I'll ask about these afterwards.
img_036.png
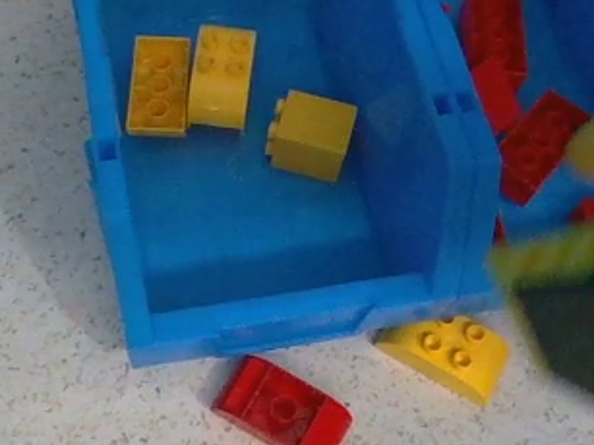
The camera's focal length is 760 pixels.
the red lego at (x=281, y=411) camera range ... 35.5 centimetres.
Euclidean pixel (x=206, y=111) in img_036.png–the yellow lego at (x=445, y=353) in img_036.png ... 17.8 centimetres.
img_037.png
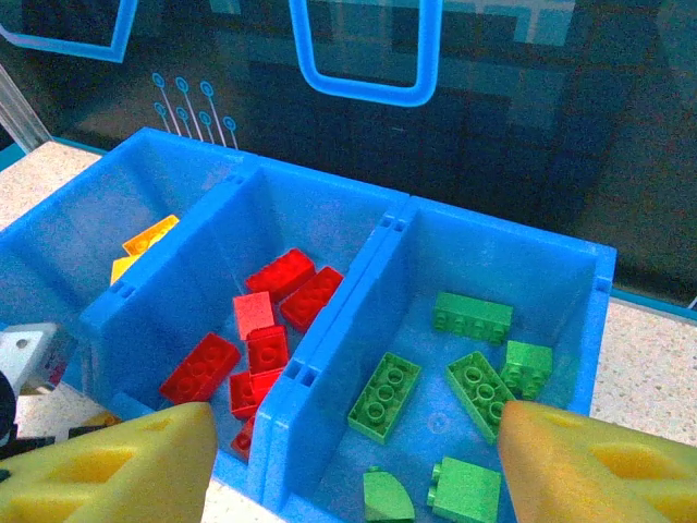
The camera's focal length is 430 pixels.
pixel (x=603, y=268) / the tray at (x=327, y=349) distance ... 18.8 centimetres.
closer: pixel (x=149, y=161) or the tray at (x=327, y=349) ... The tray at (x=327, y=349).
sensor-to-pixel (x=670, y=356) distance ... 35.2 centimetres.
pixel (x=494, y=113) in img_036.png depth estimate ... 43.2 centimetres.
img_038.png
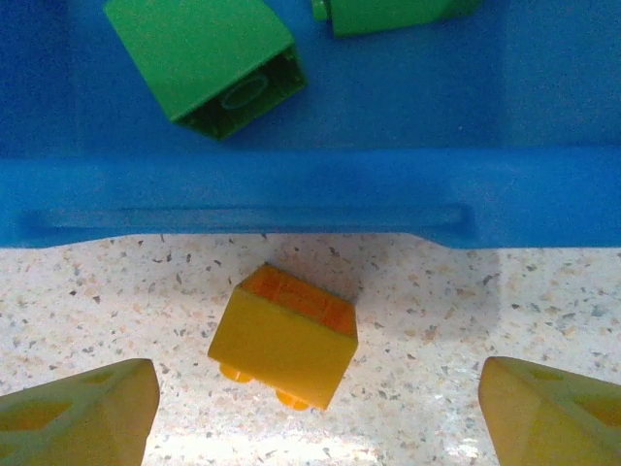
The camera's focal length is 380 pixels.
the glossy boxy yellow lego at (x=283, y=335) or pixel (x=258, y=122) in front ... The glossy boxy yellow lego at (x=283, y=335).
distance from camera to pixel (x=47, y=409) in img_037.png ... 37.1 centimetres.
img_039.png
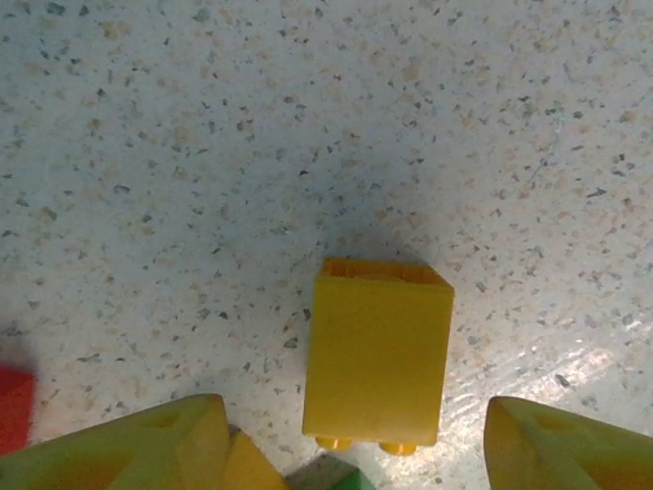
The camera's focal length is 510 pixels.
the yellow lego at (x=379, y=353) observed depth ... 11.4 centimetres.
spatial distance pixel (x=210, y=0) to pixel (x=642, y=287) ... 14.7 centimetres.
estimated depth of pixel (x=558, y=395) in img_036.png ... 39.5 centimetres.
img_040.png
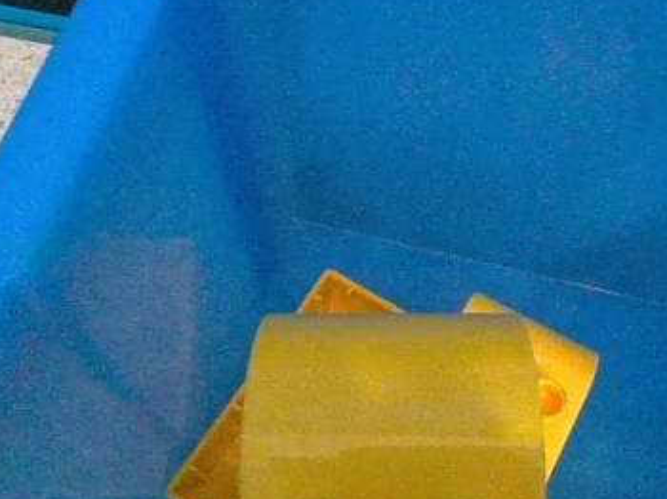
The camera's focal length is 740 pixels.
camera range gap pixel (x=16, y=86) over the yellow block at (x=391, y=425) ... 16.4 centimetres.
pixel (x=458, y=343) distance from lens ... 8.6 centimetres.
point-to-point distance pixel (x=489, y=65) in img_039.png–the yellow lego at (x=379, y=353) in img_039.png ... 8.4 centimetres.
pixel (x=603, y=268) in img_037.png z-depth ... 27.9 centimetres.
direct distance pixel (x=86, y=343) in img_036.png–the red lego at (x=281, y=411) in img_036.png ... 10.6 centimetres.
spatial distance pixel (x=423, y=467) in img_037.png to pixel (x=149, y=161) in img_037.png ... 39.8 centimetres.
